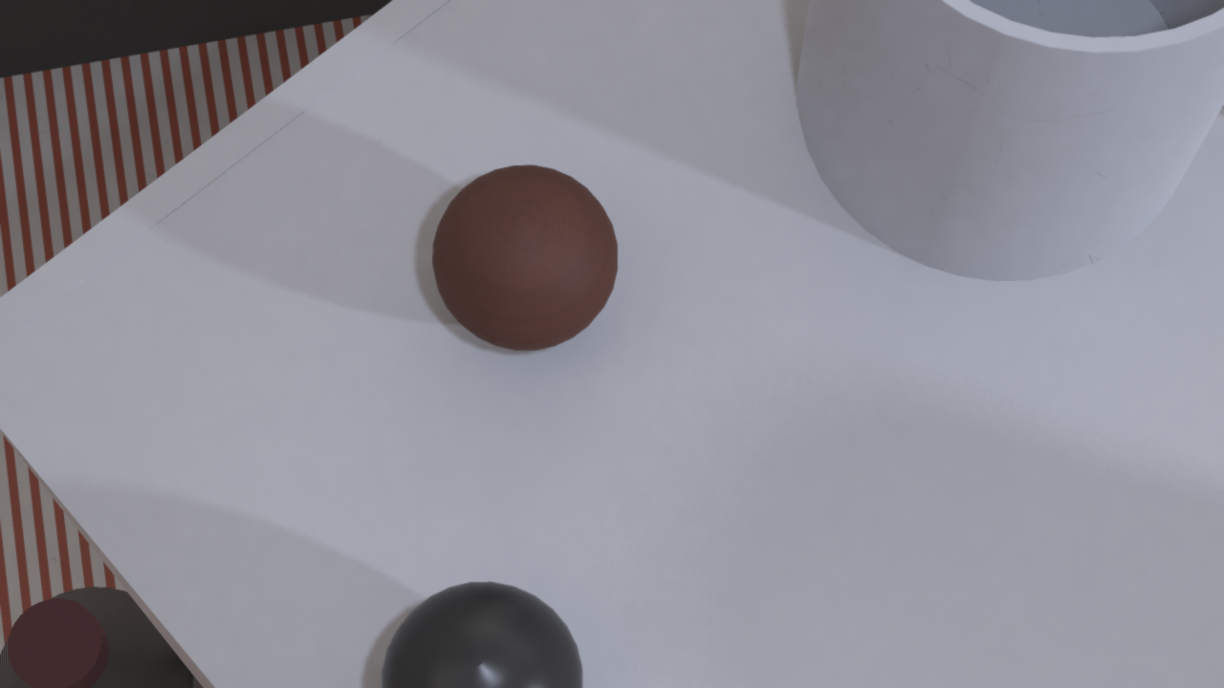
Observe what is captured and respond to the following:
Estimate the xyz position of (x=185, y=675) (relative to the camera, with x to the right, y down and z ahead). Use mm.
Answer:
(-147, 114, 808)

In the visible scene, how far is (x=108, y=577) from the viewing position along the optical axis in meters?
0.95

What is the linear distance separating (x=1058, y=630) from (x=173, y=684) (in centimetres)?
39.5

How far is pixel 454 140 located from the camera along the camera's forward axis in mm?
534

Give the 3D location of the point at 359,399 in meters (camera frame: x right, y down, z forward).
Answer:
(-0.055, 0.012, 0.513)

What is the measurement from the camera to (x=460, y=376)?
20.26 inches

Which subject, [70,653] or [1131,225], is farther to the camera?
[70,653]

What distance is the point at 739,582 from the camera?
499 mm

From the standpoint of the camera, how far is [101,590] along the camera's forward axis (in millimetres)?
814

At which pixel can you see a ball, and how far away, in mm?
(525, 257), 483 mm

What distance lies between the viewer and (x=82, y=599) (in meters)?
0.80

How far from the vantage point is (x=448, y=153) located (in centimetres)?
53.3

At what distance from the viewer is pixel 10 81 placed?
1.02 metres

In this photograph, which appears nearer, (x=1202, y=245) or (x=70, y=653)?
(x=1202, y=245)

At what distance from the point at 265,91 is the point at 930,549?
58.7 centimetres

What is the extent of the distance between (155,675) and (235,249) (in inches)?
12.13

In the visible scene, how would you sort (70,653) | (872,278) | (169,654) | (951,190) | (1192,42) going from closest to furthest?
(1192,42) → (951,190) → (872,278) → (70,653) → (169,654)

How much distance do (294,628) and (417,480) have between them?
1.62 inches
